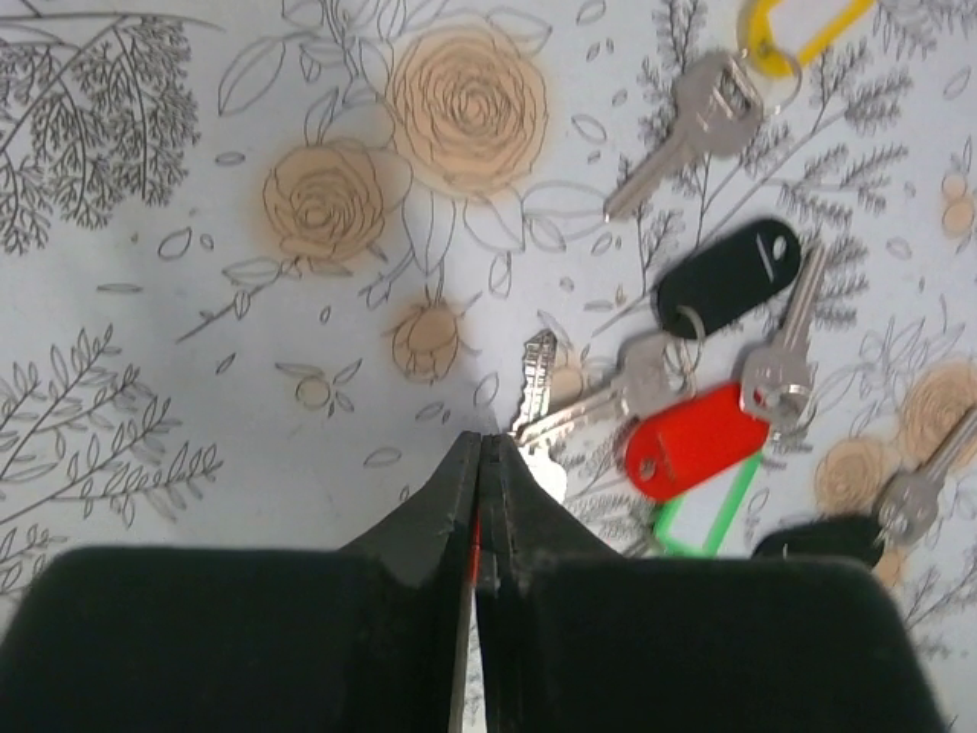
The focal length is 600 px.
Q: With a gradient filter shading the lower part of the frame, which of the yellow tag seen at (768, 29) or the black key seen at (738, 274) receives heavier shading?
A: the black key
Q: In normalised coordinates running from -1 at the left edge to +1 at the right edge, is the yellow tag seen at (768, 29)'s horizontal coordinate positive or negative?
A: positive
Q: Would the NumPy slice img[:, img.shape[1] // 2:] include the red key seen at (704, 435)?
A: yes
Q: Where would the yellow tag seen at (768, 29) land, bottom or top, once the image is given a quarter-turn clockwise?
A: bottom
